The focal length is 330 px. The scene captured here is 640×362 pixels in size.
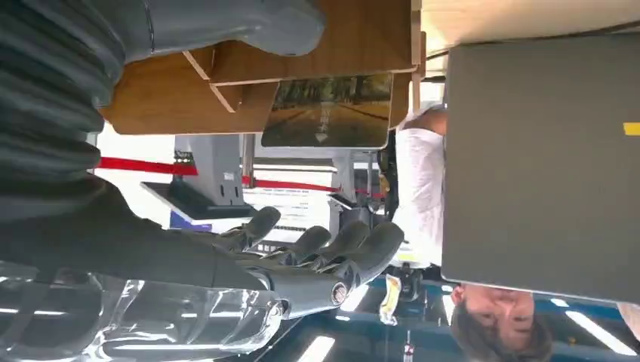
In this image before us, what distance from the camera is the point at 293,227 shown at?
9617 mm

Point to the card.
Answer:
[329,113]

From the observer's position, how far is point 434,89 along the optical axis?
50.4 centimetres

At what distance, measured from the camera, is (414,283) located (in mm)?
2236

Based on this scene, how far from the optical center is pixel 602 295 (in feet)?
0.763
